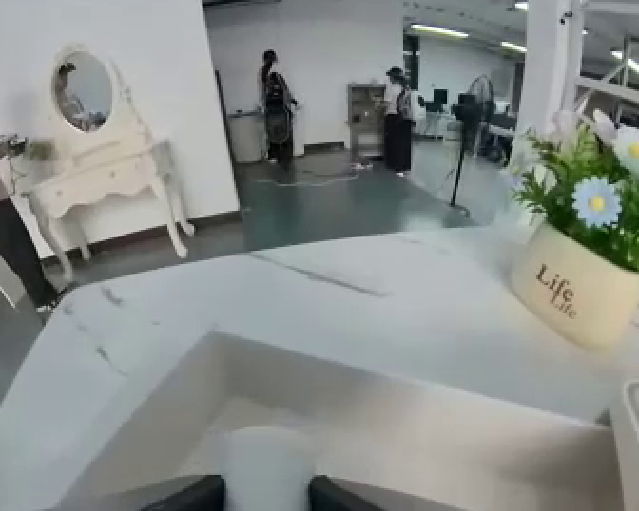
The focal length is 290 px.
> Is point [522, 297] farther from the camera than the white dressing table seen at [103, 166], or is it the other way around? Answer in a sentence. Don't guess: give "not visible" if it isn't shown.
I think the white dressing table seen at [103, 166].
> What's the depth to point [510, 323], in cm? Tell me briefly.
Depth: 23 cm.
